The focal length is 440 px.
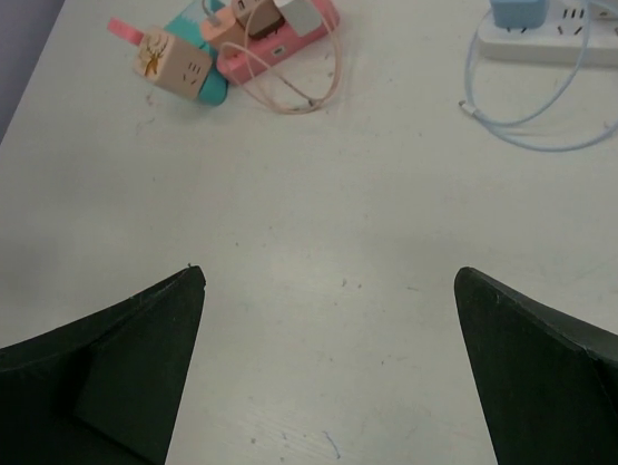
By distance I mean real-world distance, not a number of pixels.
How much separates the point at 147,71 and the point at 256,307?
0.276 metres

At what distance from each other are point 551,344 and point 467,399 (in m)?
0.275

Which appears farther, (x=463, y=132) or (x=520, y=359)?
(x=463, y=132)

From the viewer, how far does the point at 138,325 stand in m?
0.102

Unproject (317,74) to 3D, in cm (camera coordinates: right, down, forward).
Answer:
(1.0, -17.6, 48.3)

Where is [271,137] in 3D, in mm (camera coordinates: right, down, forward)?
(-41, -104, 484)

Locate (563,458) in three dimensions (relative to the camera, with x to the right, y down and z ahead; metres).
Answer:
(0.047, 0.042, 0.079)

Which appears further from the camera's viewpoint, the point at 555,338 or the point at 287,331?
the point at 287,331

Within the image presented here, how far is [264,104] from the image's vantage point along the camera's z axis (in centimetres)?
49.2

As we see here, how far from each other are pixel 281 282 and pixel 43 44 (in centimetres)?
69.1

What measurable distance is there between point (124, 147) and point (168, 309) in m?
0.526

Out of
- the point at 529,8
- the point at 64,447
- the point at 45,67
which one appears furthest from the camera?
the point at 45,67

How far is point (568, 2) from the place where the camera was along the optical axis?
344 millimetres

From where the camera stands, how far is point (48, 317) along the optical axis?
1.809 feet

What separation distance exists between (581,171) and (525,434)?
0.311 metres

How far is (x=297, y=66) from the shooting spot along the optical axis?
19.64 inches

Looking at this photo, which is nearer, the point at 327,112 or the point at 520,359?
the point at 520,359

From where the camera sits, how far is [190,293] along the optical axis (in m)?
0.139

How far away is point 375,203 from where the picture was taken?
0.407 m

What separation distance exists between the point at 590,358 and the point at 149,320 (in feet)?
0.308

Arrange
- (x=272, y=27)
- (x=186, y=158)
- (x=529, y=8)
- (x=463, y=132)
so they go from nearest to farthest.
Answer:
(x=529, y=8)
(x=463, y=132)
(x=272, y=27)
(x=186, y=158)

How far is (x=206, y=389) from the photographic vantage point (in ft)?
1.399

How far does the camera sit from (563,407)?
0.258ft
